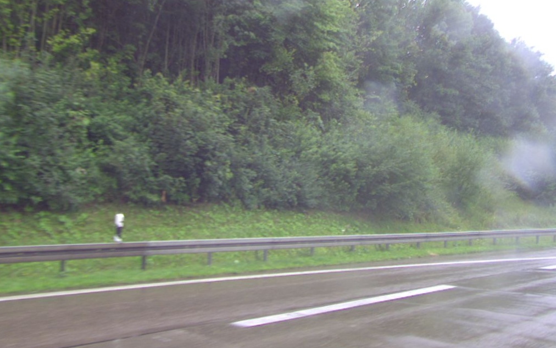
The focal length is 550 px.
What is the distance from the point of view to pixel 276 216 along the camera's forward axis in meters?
21.0

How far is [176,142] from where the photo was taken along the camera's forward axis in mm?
17623

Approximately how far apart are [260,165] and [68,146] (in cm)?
806

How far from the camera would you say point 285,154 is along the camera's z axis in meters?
22.1

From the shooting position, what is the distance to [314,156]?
23339mm

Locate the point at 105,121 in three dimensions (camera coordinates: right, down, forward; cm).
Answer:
(-559, -167, 1717)

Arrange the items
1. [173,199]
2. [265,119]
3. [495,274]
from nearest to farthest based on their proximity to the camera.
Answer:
[495,274]
[173,199]
[265,119]

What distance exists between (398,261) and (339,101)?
19805 mm

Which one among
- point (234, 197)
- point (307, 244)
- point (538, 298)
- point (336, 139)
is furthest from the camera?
point (336, 139)

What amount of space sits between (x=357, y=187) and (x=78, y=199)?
43.7ft

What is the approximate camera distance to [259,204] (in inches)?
839

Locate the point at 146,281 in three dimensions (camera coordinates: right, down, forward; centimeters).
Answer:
(-260, 206, 1048)

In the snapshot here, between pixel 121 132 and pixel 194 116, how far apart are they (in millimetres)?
3649

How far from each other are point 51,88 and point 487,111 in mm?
61775

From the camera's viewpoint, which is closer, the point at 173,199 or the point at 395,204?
the point at 173,199

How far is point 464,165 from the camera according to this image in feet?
118

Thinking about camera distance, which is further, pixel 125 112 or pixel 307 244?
pixel 125 112

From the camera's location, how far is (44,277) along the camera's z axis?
9.68m

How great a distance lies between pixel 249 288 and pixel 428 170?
19793 millimetres

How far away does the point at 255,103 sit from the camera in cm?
2371

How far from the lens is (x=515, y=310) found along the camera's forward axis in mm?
8754

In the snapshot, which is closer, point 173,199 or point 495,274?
point 495,274

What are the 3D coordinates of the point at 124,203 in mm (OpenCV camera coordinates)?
(-4840, 866, 16749)
